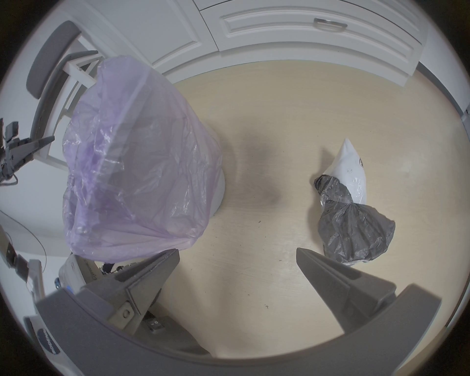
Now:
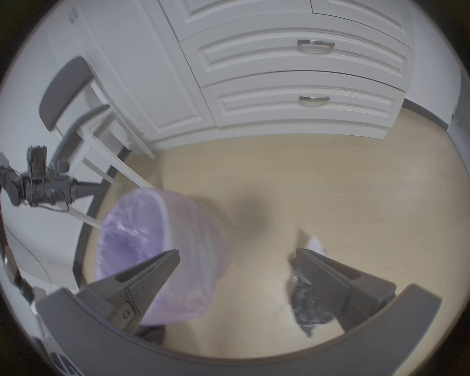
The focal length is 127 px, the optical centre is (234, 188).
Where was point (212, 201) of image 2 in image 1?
[214, 123]
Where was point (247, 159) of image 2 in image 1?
[256, 81]
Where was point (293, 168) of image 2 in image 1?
[310, 88]
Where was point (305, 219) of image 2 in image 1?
[328, 137]
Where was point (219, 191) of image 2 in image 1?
[222, 112]
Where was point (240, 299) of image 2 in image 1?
[249, 234]
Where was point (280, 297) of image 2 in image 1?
[301, 231]
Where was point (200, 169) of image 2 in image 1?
[200, 96]
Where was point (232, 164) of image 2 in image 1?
[238, 86]
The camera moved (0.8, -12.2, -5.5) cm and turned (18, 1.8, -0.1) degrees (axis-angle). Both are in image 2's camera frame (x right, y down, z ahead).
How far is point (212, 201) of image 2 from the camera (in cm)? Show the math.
Match in image 1: (214, 123)
Lens distortion: too large to triangulate
Estimated depth ≈ 44.5 cm
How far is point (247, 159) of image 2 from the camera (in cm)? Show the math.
Match in image 1: (256, 81)
Lens distortion: too large to triangulate
Estimated depth ≈ 49.6 cm
